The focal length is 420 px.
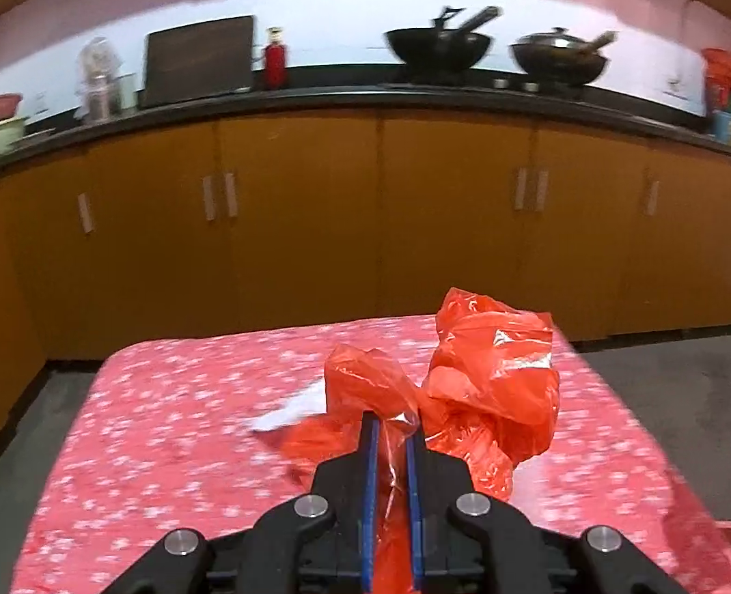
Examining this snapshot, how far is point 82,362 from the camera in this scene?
122.0cm

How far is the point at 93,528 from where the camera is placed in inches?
9.41

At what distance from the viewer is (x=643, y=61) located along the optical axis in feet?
4.185

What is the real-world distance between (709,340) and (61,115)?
9.038 ft

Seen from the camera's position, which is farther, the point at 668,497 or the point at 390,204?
the point at 390,204

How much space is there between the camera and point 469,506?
7.2 centimetres

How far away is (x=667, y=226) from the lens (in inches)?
40.62

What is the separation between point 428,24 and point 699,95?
1.310 metres

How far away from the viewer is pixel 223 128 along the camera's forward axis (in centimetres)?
87.7

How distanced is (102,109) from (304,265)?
0.949 m

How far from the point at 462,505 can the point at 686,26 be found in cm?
219.5

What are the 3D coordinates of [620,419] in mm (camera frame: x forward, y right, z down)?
(335, 241, 115)

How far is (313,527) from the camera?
70mm

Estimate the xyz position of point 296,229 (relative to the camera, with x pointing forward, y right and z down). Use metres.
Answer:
(1.001, -0.168, -0.163)

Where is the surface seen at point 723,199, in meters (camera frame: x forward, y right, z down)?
(0.985, 1.163, -0.343)

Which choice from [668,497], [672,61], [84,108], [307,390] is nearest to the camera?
[668,497]

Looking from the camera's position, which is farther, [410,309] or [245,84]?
[245,84]

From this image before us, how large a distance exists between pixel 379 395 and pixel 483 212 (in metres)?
0.959

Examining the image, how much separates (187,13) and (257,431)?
1.524 meters

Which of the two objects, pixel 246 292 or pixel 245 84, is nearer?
pixel 246 292

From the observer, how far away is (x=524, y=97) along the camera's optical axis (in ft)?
2.877

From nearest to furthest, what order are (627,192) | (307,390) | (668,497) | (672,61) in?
(668,497), (307,390), (627,192), (672,61)

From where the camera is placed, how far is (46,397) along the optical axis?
107.8 centimetres
